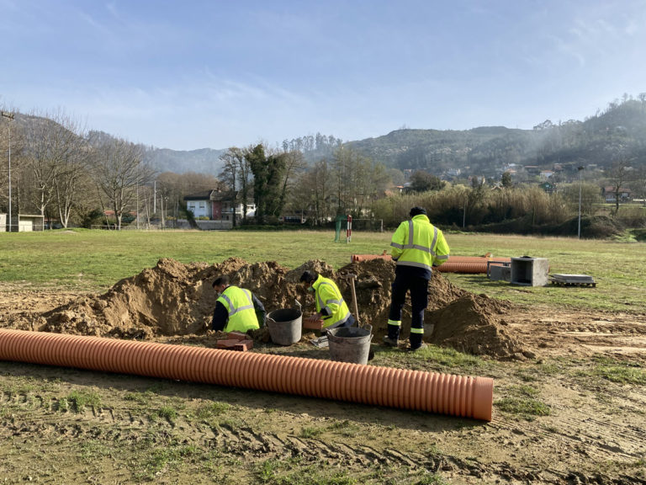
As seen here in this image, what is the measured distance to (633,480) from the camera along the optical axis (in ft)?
10.3

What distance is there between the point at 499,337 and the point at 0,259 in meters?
18.3

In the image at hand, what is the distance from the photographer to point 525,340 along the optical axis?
680 centimetres

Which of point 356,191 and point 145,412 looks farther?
point 356,191

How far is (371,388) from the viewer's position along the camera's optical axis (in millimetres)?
4262

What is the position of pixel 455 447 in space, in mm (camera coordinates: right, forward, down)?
(1081, 3561, 1671)

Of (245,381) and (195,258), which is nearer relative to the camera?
(245,381)

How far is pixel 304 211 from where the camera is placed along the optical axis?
62656 mm

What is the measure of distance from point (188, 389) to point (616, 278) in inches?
571

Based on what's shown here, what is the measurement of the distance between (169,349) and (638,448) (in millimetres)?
4669

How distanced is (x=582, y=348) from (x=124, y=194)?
199 feet

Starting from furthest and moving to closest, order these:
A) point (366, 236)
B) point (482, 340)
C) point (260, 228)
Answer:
point (260, 228) > point (366, 236) > point (482, 340)

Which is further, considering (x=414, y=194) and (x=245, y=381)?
(x=414, y=194)

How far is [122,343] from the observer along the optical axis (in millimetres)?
5371

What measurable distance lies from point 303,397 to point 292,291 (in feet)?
11.7

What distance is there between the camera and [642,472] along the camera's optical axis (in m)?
3.22

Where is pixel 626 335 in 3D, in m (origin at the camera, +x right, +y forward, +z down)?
(5.03, 7.24, 1.54)

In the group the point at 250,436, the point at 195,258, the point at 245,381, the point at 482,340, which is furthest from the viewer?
the point at 195,258

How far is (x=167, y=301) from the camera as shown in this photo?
27.5 feet

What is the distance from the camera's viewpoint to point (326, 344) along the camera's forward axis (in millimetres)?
6289

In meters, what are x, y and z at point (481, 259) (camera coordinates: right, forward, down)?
(5.62, 15.46, 0.61)

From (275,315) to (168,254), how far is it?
560 inches

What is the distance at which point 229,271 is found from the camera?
29.8 ft
